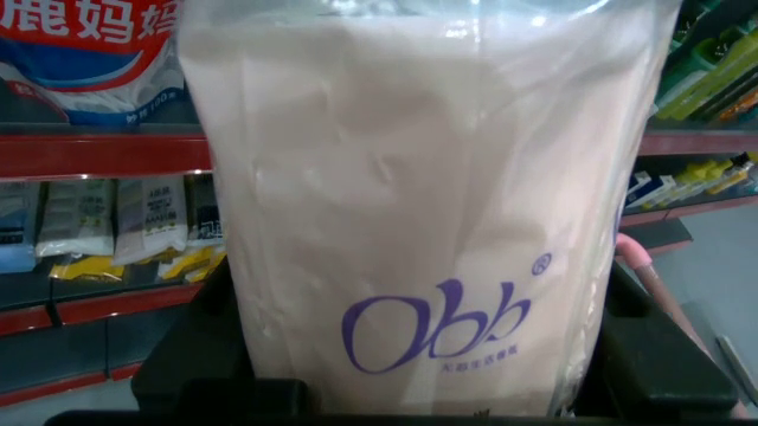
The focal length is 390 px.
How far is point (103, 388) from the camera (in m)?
0.94
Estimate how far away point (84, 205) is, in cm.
64.7
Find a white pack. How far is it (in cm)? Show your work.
Position in the image: (151, 197)
Edge pixels: (119, 220), (185, 220)
Span in the image = 185 - 119 = 66 px
Physical span ~ 11.5 cm
Distance = focal length * physical span / span in the image = 390 * 11.5 / 66 = 68.0 cm
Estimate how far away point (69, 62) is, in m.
0.27
